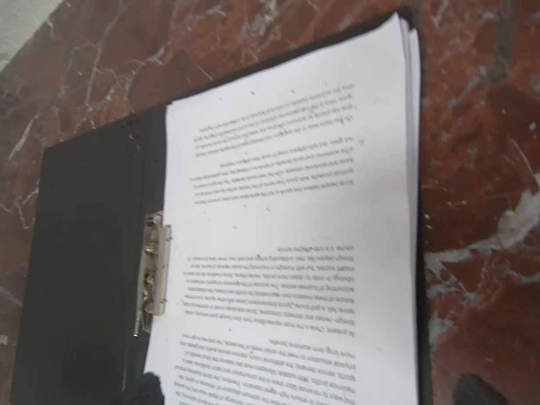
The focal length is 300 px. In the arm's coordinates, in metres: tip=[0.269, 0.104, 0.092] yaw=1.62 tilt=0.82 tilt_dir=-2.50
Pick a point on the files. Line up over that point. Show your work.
Files: at (291, 226)
Where the gripper would land: (375, 342)
Error right in the image ≈ -0.054 m
Error up in the image ≈ 0.064 m
Image right, in the arm's axes = (cos(yaw), sin(yaw)) = (cos(1.62), sin(1.62)) = (-0.049, 0.999)
Image up, in the arm's axes = (-sin(yaw), cos(yaw)) = (-0.999, -0.049)
Move = error right * image right + error up * image up = -0.054 * (-0.049, 0.999) + 0.064 * (-0.999, -0.049) = (-0.061, -0.057) m
Goal = tip + move = (0.269, 0.104) + (-0.061, -0.057) = (0.208, 0.047) m
Distance to move = sqrt((-0.061)^2 + (-0.057)^2) = 0.083 m
Lined up already (within 0.02 m)? 0.083 >= 0.02, so no
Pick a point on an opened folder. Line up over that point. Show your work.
Opened folder: at (86, 248)
Where the gripper would land: (375, 342)
Error right in the image ≈ -0.319 m
Error up in the image ≈ 0.064 m
Image right, in the arm's axes = (cos(yaw), sin(yaw)) = (cos(1.62), sin(1.62)) = (-0.049, 0.999)
Image up, in the arm's axes = (-sin(yaw), cos(yaw)) = (-0.999, -0.049)
Move = error right * image right + error up * image up = -0.319 * (-0.049, 0.999) + 0.064 * (-0.999, -0.049) = (-0.048, -0.322) m
Goal = tip + move = (0.269, 0.104) + (-0.048, -0.322) = (0.221, -0.218) m
Distance to move = sqrt((-0.048)^2 + (-0.322)^2) = 0.326 m
Lined up already (within 0.02 m)? 0.326 >= 0.02, so no
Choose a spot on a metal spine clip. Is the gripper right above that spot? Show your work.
Metal spine clip: at (153, 267)
Where the gripper would land: (375, 342)
Error right in the image ≈ -0.189 m
Error up in the image ≈ 0.041 m
Image right, in the arm's axes = (cos(yaw), sin(yaw)) = (cos(1.62), sin(1.62)) = (-0.049, 0.999)
Image up, in the arm's axes = (-sin(yaw), cos(yaw)) = (-0.999, -0.049)
Move = error right * image right + error up * image up = -0.189 * (-0.049, 0.999) + 0.041 * (-0.999, -0.049) = (-0.032, -0.191) m
Goal = tip + move = (0.269, 0.104) + (-0.032, -0.191) = (0.237, -0.087) m
Distance to move = sqrt((-0.032)^2 + (-0.191)^2) = 0.194 m
Lined up (within 0.02 m)? 0.194 >= 0.02, so no
